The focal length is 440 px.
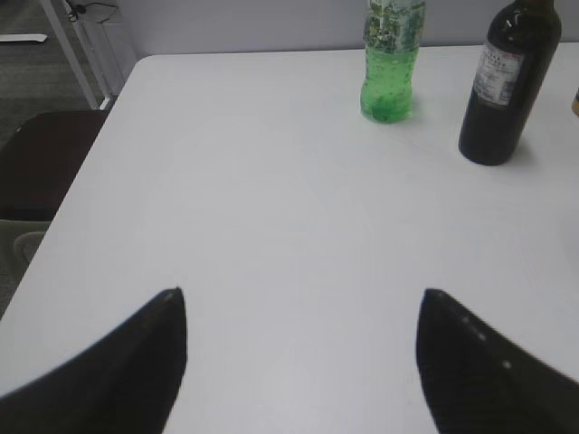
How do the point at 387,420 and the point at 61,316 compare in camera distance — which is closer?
the point at 387,420

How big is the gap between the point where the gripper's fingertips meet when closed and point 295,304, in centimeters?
25.8

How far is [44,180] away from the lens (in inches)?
30.24

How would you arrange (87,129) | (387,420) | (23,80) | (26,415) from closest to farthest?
1. (26,415)
2. (387,420)
3. (87,129)
4. (23,80)

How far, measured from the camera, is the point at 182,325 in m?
0.114

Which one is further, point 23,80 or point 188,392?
point 23,80

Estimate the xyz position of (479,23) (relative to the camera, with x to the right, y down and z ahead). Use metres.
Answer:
(0.261, -0.251, 0.622)

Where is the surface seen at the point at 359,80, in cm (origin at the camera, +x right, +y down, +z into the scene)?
(9.0, -16.4, 59.3)

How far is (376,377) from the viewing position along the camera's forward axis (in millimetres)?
328

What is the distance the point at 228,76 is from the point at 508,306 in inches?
17.74

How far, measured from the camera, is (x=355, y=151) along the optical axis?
1.635ft

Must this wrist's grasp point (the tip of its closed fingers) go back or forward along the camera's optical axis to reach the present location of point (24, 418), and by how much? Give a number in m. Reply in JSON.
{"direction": "back", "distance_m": 0.057}

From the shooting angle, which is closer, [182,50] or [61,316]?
[61,316]

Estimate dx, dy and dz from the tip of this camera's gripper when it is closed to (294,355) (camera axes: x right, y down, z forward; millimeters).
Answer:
(0, 85, 223)

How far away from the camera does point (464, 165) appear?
475mm

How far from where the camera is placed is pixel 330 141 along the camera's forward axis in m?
0.513

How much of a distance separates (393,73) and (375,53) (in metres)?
0.030

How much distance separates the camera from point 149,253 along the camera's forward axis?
418 millimetres

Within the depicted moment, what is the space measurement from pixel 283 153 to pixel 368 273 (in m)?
0.182

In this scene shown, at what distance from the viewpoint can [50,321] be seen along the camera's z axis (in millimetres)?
375

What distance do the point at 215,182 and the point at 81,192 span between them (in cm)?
14.3

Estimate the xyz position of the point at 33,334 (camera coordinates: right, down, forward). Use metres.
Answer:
(-0.212, 0.108, 0.368)

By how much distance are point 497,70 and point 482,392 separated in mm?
389

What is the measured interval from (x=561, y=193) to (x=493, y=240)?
0.099 metres

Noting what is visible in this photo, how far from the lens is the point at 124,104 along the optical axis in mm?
585

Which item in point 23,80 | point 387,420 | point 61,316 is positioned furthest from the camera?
point 23,80

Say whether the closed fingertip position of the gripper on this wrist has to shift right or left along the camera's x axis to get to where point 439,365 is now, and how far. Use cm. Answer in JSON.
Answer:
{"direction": "right", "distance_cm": 3.2}
